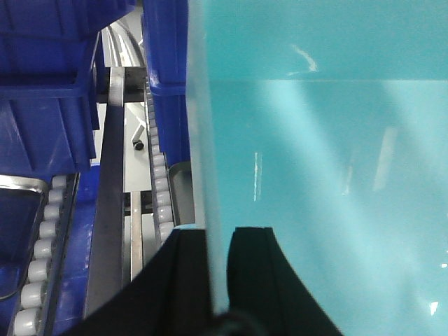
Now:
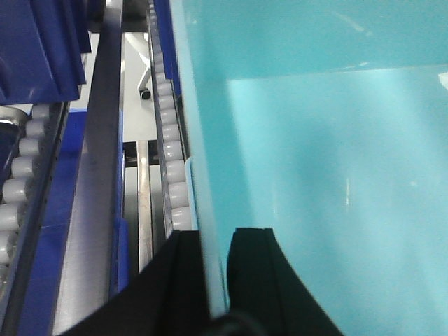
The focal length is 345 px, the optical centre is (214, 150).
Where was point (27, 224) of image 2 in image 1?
[53, 276]
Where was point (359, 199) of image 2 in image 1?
hidden
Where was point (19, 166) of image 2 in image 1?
[45, 229]
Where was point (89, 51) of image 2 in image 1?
[99, 128]
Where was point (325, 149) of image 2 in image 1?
hidden
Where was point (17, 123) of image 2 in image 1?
[40, 191]
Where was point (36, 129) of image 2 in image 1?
[56, 196]
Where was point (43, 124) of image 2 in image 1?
[62, 192]
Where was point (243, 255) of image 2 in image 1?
on the gripper
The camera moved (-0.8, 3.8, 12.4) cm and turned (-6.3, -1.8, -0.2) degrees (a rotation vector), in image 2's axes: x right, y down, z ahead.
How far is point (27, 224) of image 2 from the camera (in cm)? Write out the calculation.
In image 1: (53, 276)
Lens distortion: small
Corrected for the turn = (53, 276) rotated by (6.3, 1.8, 0.2) degrees = (71, 233)
Shift in x = 71 - 27 = 44 px
Pixels from centre = 71 - 214 = -143 px
Depth = (focal length * move right - pixels from centre * move ahead) / shift = (345 * (-0.8) - (-143) * 12.4) / 44 = (-276 - (-1773.2)) / 44 = 1497.2 / 44 = 34.0 cm
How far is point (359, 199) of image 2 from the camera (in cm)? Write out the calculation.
In image 1: hidden, so can't triangulate
Depth by eye ~ 20.6 cm
